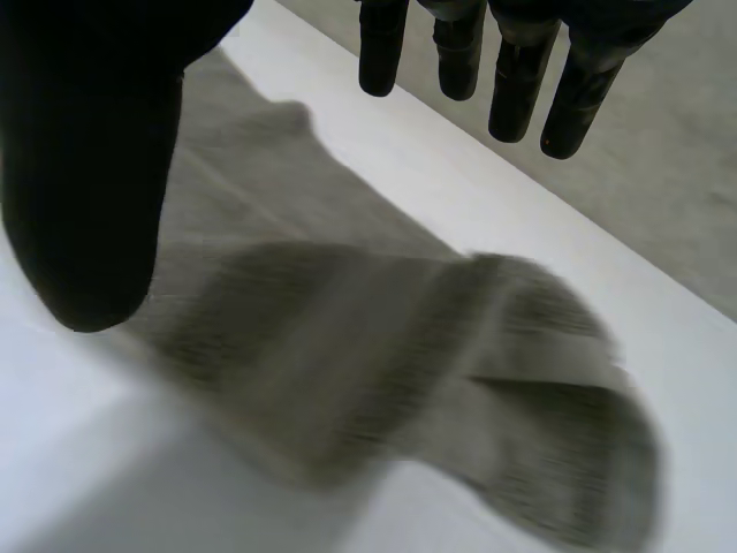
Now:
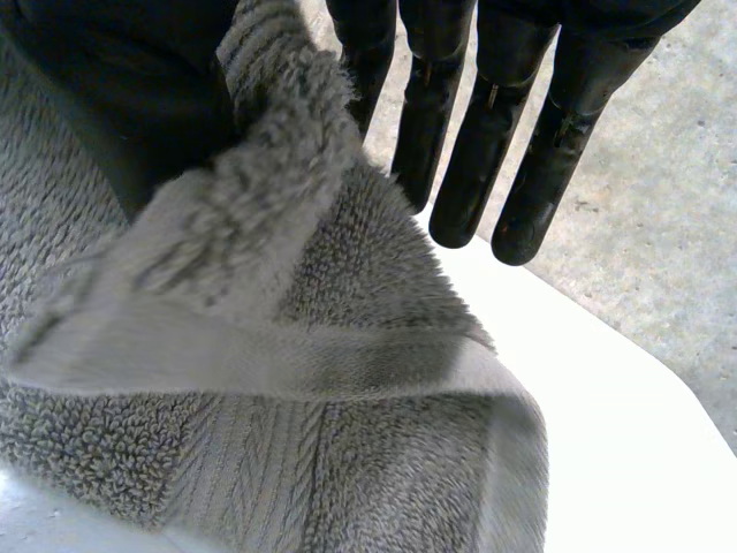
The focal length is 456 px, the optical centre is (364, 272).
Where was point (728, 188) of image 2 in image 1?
out of view
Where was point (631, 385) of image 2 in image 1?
out of view
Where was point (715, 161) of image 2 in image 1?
out of view
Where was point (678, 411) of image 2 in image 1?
out of view
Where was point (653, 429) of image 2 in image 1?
out of view
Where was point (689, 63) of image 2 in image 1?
out of view
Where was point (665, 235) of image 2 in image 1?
out of view
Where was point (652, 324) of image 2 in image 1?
out of view
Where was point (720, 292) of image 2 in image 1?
out of view
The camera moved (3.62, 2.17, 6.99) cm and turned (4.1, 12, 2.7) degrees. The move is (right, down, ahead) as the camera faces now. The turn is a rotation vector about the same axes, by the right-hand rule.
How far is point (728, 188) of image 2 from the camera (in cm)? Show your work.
Match in image 1: out of view, so can't triangulate
Depth: about 51.4 cm
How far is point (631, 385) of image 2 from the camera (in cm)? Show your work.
Match in image 1: out of view, so can't triangulate
Depth: about 44.1 cm
